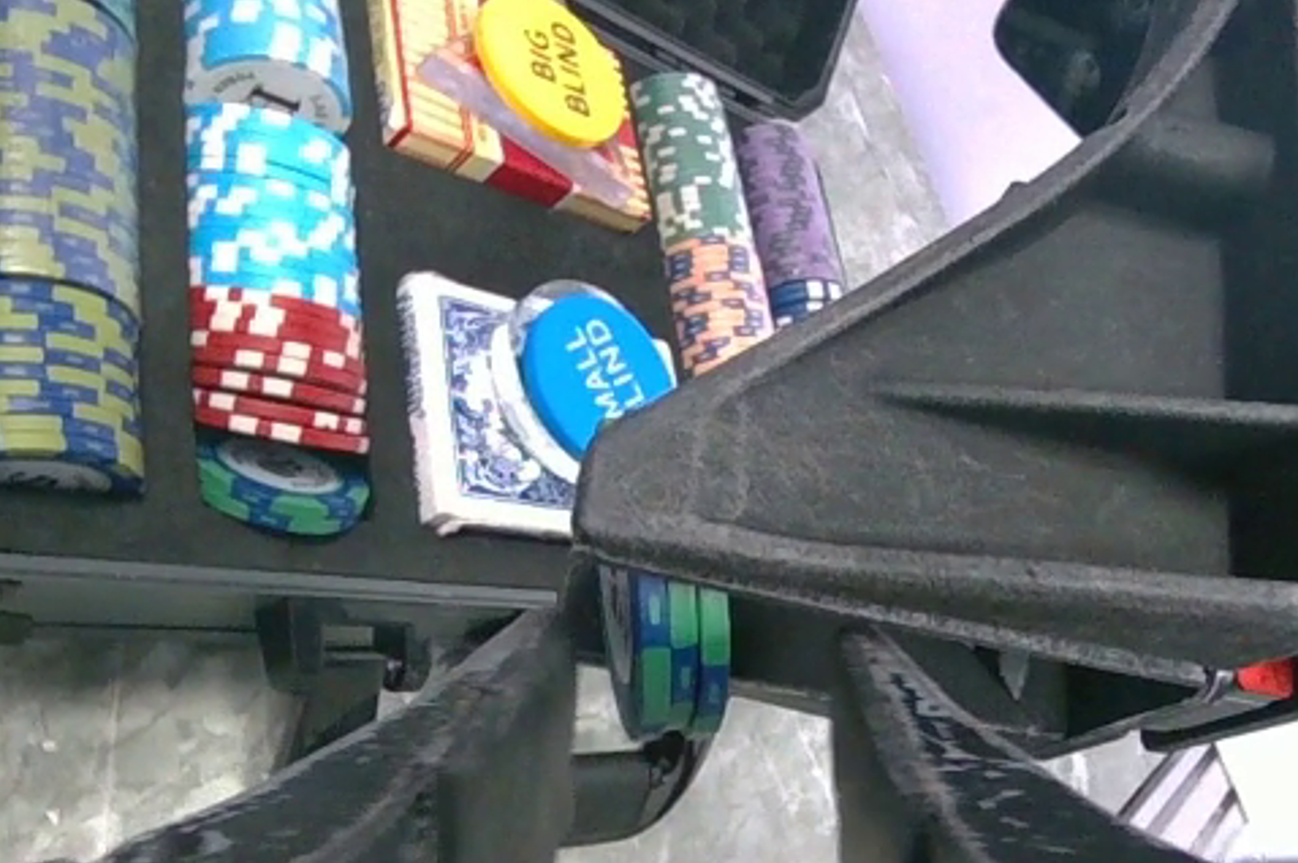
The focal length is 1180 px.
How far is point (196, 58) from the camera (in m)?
0.27
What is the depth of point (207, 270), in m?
0.25
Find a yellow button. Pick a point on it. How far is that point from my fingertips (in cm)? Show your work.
Where the fingertips would meet: pixel (698, 638), depth: about 14.9 cm
Yellow button: pixel (552, 71), depth: about 33.4 cm
Forward = object depth - fingertip depth = 33.4 - 14.9 = 18.5 cm
Right of the fingertips: about -4.9 cm
Down from the fingertips: about -14.0 cm
Total distance = sqrt(forward^2 + right^2 + down^2) = sqrt(18.5^2 + (-4.9)^2 + (-14.0)^2) = 23.7 cm
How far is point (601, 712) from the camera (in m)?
0.36
